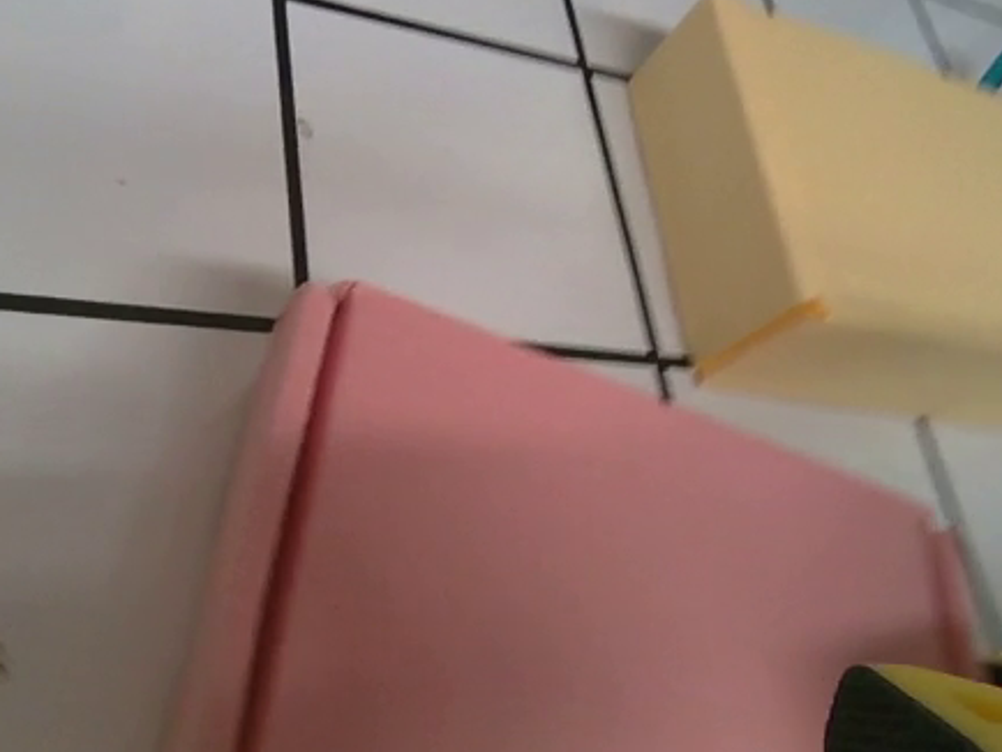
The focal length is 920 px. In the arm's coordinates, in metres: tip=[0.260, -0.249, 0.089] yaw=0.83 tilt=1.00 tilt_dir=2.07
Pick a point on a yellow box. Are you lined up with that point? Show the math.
Yellow box: pixel (885, 231)
Spot straight below the gripper: (254, 738)
Error right in the image ≈ 0.162 m
Error up in the image ≈ 0.129 m
Image right, in the arm's axes = (cos(yaw), sin(yaw)) = (cos(0.83), sin(0.83)) = (0.675, 0.738)
Image up, in the arm's axes = (-sin(yaw), cos(yaw)) = (-0.738, 0.675)
Move = error right * image right + error up * image up = 0.162 * (0.675, 0.738) + 0.129 * (-0.738, 0.675) = (0.014, 0.207) m
New position = tip + move = (0.260, -0.249) + (0.014, 0.207) = (0.274, -0.042) m
Length of the move = sqrt(0.014^2 + 0.207^2) = 0.207 m
Lined up (within 0.02 m)? 0.207 >= 0.02, so no
